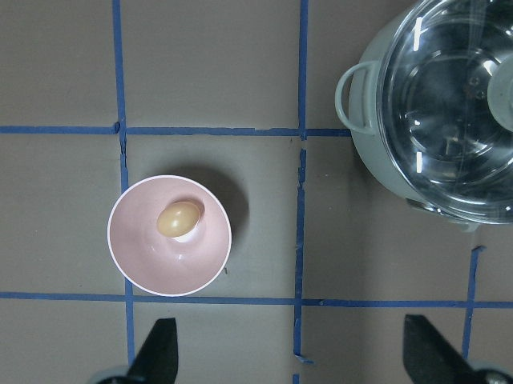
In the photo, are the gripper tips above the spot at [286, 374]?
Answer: yes
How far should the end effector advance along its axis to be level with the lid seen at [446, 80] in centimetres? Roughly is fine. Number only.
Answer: 29
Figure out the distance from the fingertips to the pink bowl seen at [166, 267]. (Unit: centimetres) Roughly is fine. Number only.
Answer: 36
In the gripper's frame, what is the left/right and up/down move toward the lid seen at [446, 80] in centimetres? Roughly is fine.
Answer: right: 20, then up: 16
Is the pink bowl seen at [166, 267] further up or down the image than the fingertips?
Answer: up
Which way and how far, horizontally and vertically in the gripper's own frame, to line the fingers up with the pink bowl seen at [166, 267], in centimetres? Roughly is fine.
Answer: left: 14, then down: 8
